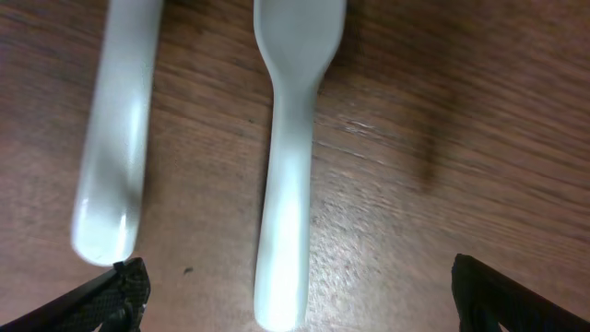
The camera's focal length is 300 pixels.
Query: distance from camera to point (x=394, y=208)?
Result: 0.115m
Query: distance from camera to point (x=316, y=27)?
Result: 0.084m
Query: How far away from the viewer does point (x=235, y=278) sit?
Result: 0.126m
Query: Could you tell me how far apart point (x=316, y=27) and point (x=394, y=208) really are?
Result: 0.071m
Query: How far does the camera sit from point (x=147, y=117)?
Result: 0.095m
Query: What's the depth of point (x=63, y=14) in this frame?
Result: 0.088m
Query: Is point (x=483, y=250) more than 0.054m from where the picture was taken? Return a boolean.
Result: true
